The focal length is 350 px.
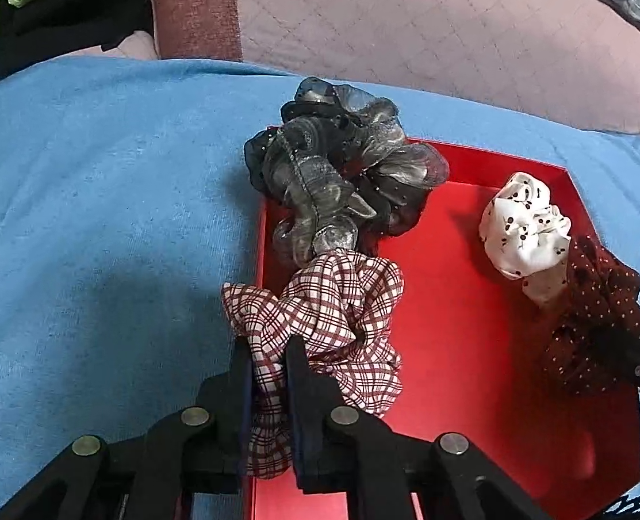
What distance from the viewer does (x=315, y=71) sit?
324 millimetres

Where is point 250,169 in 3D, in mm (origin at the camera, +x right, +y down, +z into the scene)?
(-33, -43, 165)

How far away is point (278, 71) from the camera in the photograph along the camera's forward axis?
31.4 cm

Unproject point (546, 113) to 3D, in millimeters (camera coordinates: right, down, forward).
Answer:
(300, -183, 362)

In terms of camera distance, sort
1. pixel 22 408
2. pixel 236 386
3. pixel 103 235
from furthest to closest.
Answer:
1. pixel 103 235
2. pixel 22 408
3. pixel 236 386

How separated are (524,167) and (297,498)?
0.254 m

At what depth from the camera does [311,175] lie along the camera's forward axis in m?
0.139

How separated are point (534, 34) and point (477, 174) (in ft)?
0.771

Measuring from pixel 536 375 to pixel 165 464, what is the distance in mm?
206

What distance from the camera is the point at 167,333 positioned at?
16.4 centimetres

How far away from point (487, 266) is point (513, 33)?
27.9 cm

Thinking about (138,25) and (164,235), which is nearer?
(164,235)

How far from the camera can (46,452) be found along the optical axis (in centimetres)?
11.7

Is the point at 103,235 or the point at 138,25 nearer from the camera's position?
the point at 103,235

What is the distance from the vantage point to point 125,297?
0.169 metres

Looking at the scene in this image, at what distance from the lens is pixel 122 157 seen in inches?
8.57

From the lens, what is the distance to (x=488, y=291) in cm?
20.3

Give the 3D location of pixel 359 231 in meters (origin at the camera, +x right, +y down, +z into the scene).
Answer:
(0.019, -0.013, 0.167)

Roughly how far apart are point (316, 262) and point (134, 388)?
0.349 ft

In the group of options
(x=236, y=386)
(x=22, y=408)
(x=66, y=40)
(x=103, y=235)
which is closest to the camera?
(x=236, y=386)

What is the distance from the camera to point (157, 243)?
18.9 centimetres

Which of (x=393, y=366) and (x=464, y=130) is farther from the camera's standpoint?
(x=464, y=130)

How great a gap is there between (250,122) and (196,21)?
0.145 metres
